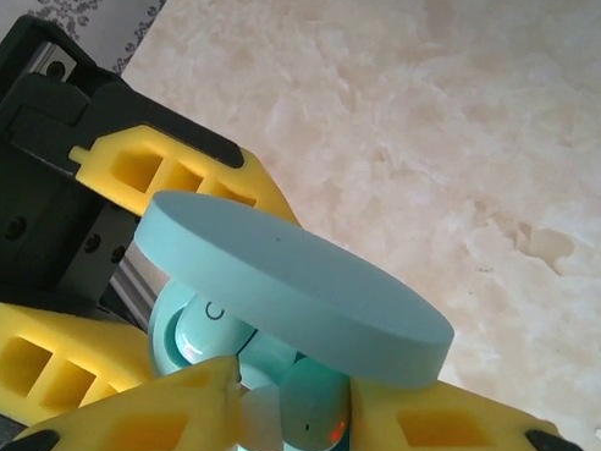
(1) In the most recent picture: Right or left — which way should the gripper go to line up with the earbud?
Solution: left
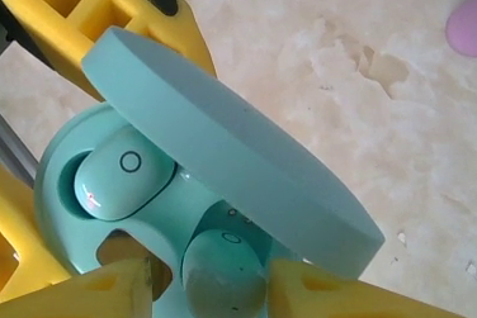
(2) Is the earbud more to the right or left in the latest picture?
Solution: left
